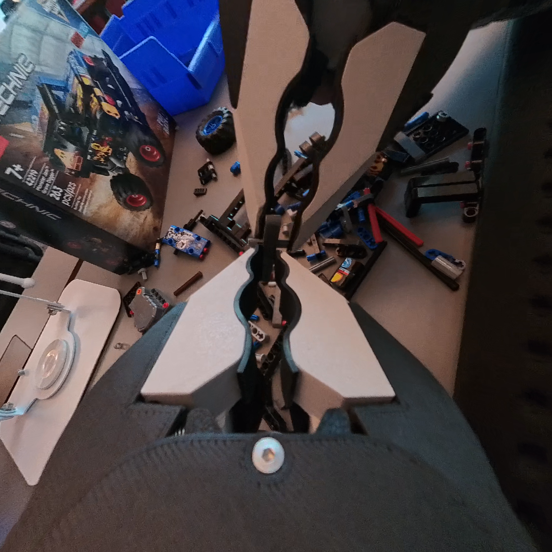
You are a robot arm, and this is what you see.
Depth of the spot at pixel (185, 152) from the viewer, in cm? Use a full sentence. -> The distance from the camera to the spot at pixel (185, 152) is 38.0 centimeters.
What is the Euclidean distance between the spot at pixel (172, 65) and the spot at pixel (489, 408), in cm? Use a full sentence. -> The distance of the spot at pixel (172, 65) from the spot at pixel (489, 408) is about 47.4 centimeters.
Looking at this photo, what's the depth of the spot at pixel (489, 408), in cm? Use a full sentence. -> The estimated depth of the spot at pixel (489, 408) from the camera is 11.9 centimeters.
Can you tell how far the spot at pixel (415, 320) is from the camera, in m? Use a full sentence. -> The z-distance from the camera to the spot at pixel (415, 320) is 0.164 meters.
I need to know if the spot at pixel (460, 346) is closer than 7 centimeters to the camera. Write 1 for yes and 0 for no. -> 0
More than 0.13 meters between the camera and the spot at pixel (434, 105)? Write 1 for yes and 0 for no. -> 1
